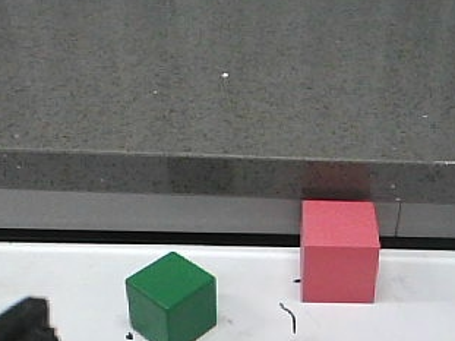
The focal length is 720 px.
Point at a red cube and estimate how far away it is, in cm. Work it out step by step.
Location: (338, 227)
Opposite edges: (340, 201), (340, 302)
Apparent size = 302 − 201 = 101 px
Actual size ≈ 8.2 cm
Distance = focal length × actual size ÷ apparent size = 720 × 8.2 ÷ 101 = 58.5 cm
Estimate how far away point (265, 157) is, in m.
0.586
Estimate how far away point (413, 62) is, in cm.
74.6
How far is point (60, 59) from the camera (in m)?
0.722
